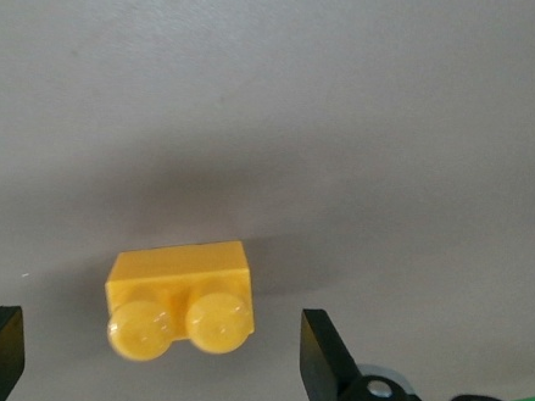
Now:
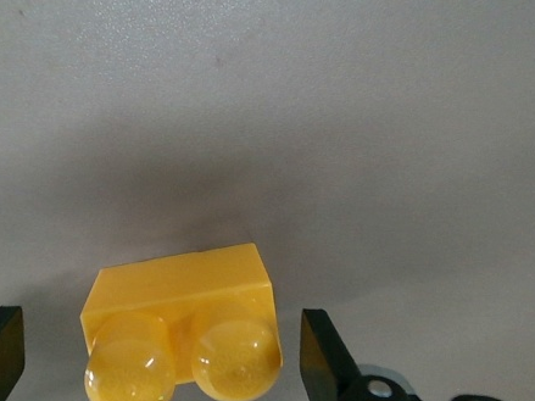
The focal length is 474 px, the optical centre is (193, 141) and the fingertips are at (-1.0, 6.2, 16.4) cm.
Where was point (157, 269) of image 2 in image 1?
[164, 255]
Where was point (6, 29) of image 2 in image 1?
[62, 65]
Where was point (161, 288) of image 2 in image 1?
[167, 268]
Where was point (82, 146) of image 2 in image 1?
[112, 158]
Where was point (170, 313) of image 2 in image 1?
[172, 286]
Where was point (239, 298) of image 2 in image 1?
[224, 278]
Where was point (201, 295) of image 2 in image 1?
[196, 275]
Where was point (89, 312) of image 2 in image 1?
[111, 282]
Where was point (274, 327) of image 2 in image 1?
[249, 302]
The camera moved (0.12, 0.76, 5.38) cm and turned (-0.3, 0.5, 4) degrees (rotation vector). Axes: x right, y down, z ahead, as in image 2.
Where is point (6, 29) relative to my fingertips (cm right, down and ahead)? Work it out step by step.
Match in image 1: (62, 65)
Lens distortion: small
Corrected for the turn = (62, 65) rotated by (0.3, -0.5, -4) degrees = (52, 72)
Parallax in x = 52 − 6 = 46 px
Pixels from centre = 52 − 193 = -141 px
Depth = (focal length × move right − pixels from centre × move ahead) ÷ parallax = (474 × 0.12 − (-141) × 5.38) ÷ 46 = (56.88 − (-758.58)) ÷ 46 = 815.46 ÷ 46 = 17.7 cm
Right of the camera = (x − centre x) × depth ÷ focal length = (6 − 193) × 17.7 ÷ 474 = -7.0 cm
Down from the camera = (y − centre y) × depth ÷ focal length = (29 − 141) × 17.7 ÷ 474 = -4.2 cm
From the fingertips = (right, down, depth) − fingertips = (-7.0, -4.2, 17.7) − (-1.0, 6.2, 16.4) = (-6.0, -10.4, 1.3) cm
Would the fingertips close on that exact spot? no
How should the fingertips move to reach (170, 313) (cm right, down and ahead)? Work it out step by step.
Match in image 1: (172, 286)
Lens distortion: small
Corrected for the turn = (172, 286) rotated by (0.3, -0.5, -4) degrees = (178, 285)
Parallax in y = 285 − 313 = -28 px
Pixels from centre = 285 − 141 = 144 px
Depth = (focal length × move down − pixels from centre × move ahead) ÷ parallax = (474 × 0.76 − 144 × 5.38) ÷ (-28) = (360.24 − 774.72) ÷ (-28) = -414.48 ÷ (-28) = 14.8 cm
Right of the camera = (x − centre x) × depth ÷ focal length = (170 − 193) × 14.8 ÷ 474 = -0.7 cm
Down from the camera = (y − centre y) × depth ÷ focal length = (313 − 141) × 14.8 ÷ 474 = 5.4 cm
From the fingertips = (right, down, depth) − fingertips = (-0.7, 5.4, 14.8) − (-1.0, 6.2, 16.4) = (0.3, -0.8, -1.6) cm
Would the fingertips close on that exact spot? yes
